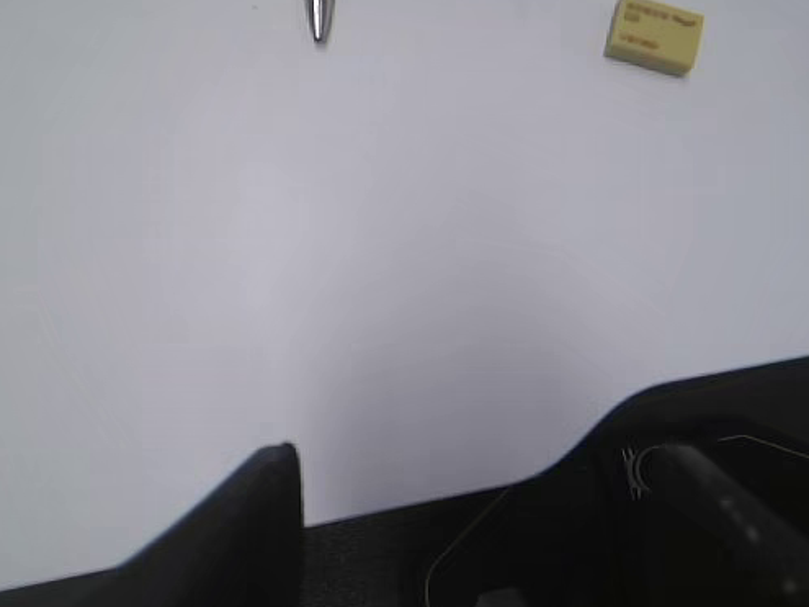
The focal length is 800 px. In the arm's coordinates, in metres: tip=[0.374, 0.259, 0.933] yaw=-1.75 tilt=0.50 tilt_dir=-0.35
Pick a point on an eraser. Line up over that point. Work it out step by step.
Eraser: pixel (654, 35)
Going straight down, the gripper lands at: (420, 436)
Error right in the picture ≈ 0.084 m
Error up in the picture ≈ 0.146 m
Picture right, in the arm's axes = (cos(yaw), sin(yaw)) = (cos(-1.75), sin(-1.75)) = (-0.178, -0.984)
Picture up, in the arm's axes = (-sin(yaw), cos(yaw)) = (0.984, -0.178)
Move = error right · picture right + error up · picture up = 0.084 · (-0.178, -0.984) + 0.146 · (0.984, -0.178) = (0.129, -0.109) m
Target = tip + move = (0.374, 0.259) + (0.129, -0.109) = (0.503, 0.150) m
Distance to move = √(0.129² + (-0.109)²) = 0.169 m
Lined up before moving (within 0.02 m)? 0.169 ≥ 0.02, so no
